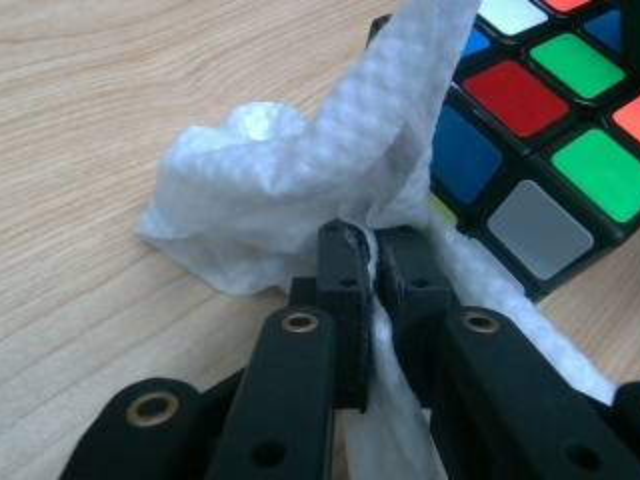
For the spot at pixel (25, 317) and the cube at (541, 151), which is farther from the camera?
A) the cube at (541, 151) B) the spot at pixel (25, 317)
B
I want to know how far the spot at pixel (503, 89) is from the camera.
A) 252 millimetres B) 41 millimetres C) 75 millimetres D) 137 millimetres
C
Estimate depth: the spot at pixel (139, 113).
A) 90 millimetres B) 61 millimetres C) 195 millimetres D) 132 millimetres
D
